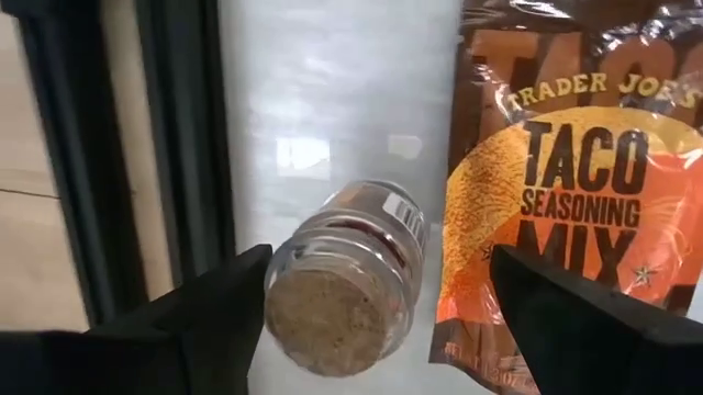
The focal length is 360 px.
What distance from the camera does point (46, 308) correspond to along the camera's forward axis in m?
0.21

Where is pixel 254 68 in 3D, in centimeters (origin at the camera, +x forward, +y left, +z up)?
(13.4, 3.8, 5.0)

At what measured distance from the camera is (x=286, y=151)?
0.461ft

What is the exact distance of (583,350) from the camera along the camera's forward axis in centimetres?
7.0

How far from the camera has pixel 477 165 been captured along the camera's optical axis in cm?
11.2

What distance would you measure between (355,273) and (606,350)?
0.163 feet

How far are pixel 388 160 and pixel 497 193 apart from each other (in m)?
0.04

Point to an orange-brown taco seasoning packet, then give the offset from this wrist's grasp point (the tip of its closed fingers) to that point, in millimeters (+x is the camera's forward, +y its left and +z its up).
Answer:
[571,198], offset (-4, -55, 20)

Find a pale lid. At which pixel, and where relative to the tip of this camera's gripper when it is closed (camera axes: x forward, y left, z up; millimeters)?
(343, 291), offset (-30, 12, -1)

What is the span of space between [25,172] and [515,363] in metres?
0.24

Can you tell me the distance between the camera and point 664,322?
61 mm

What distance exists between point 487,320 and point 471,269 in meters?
0.02

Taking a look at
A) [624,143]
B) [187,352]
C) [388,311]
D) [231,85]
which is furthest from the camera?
[231,85]

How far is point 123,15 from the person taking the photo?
0.461 ft

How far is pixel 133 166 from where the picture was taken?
0.16 m

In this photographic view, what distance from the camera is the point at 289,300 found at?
84 millimetres

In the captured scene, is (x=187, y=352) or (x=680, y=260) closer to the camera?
(x=187, y=352)

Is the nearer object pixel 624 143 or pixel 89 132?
pixel 624 143

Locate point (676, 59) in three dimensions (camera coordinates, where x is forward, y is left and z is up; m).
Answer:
(0.097, -0.088, 0.039)
